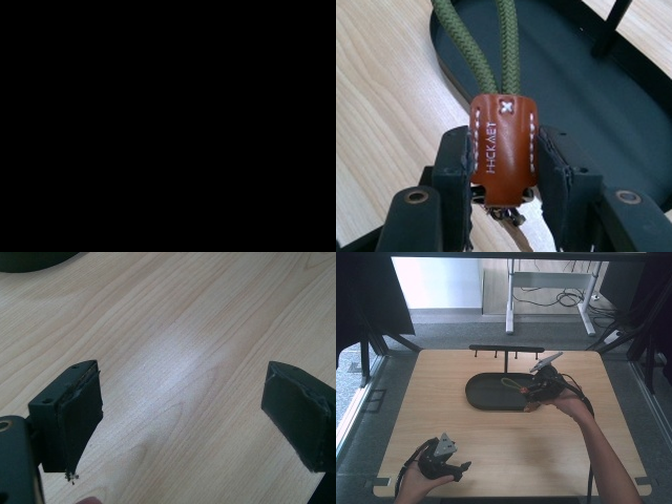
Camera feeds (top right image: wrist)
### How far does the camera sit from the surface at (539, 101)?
294 mm.

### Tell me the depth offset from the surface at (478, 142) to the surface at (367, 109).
182 mm.

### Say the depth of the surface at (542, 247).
243 mm.

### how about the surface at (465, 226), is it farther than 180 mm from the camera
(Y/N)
N.

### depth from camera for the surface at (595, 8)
346 mm.

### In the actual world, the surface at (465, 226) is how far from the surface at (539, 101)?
226 mm.

